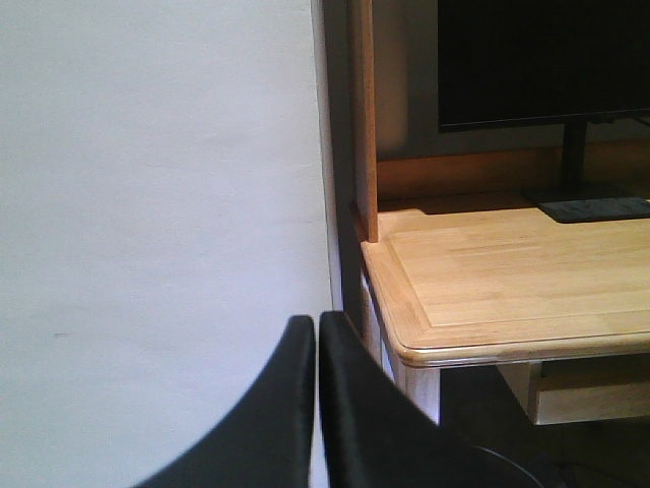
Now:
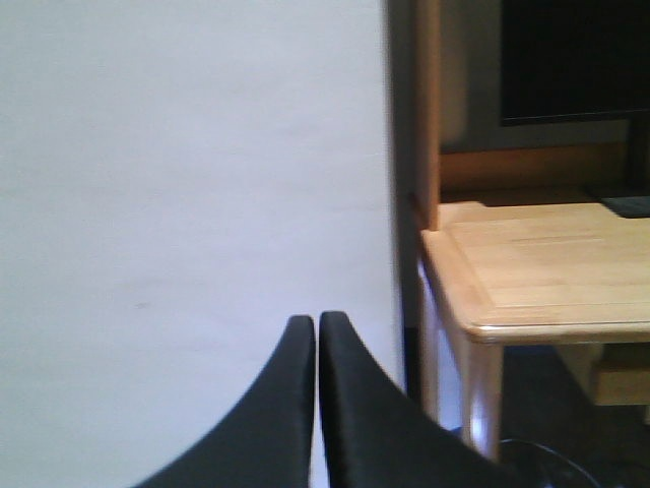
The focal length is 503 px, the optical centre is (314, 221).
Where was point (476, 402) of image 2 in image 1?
hidden
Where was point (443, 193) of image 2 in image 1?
[383, 202]
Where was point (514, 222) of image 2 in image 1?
[454, 230]
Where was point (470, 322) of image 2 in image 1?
[406, 345]
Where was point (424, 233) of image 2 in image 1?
[363, 245]
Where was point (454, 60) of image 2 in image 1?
[392, 65]
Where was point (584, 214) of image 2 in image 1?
[522, 220]
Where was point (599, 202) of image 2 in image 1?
[537, 208]
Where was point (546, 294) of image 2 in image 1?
[484, 309]
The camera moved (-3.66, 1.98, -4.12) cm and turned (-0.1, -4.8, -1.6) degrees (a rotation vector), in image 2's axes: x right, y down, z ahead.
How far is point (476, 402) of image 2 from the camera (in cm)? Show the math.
Same point in image 1: hidden, so can't triangulate
Depth by eye ≈ 60.6 cm
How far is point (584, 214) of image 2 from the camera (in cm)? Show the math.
Same point in image 1: (522, 220)
Lens distortion: small
With the camera's turn undone = (522, 220) rotated by (0.1, 4.8, 1.6) degrees = (573, 226)
Parallax in y = 226 - 214 = 12 px
Pixels from centre = 226 - 221 = 5 px
Depth = (focal length * move down - pixels from centre * move ahead) / parallax = (503 * 1.98 - 5 * (-4.12)) / 12 = (995.94 - (-20.6)) / 12 = 1016.54 / 12 = 84.7 cm
